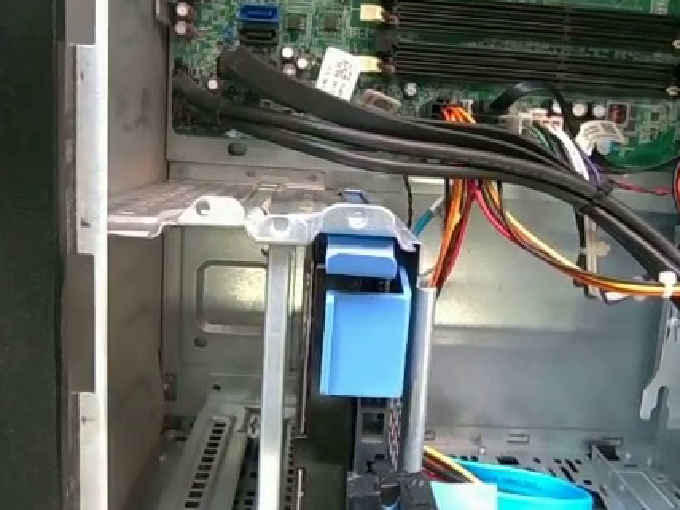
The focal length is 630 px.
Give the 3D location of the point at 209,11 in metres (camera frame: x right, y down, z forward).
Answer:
(-0.057, -0.105, 0.270)

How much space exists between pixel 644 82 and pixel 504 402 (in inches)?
6.72

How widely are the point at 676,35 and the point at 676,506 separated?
211mm

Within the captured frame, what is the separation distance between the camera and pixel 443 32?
10.68 inches

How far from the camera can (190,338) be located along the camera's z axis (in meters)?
0.312

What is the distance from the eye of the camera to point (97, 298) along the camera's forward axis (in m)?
0.140

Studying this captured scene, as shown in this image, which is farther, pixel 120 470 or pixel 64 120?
pixel 120 470

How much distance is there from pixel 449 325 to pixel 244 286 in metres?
0.105

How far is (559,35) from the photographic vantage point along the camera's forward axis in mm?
273

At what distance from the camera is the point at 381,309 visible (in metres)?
0.153

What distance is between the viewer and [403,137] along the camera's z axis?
21.4 cm

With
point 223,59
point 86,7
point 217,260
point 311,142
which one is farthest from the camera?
point 217,260

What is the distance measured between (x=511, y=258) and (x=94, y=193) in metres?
0.228

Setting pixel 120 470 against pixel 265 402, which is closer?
pixel 265 402

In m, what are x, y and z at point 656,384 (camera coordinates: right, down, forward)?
(0.135, 0.055, 0.265)

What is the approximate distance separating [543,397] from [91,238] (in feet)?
0.861

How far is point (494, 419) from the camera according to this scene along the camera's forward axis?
331 mm

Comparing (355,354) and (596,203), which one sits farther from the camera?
(596,203)

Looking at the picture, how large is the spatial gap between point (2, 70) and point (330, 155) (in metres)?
0.109

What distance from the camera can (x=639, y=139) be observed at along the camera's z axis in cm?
28.7

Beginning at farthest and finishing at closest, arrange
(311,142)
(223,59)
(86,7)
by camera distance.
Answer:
(223,59) > (311,142) > (86,7)

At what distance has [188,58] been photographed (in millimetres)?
272

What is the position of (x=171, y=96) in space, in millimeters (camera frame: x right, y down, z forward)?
(-73, -69, 273)
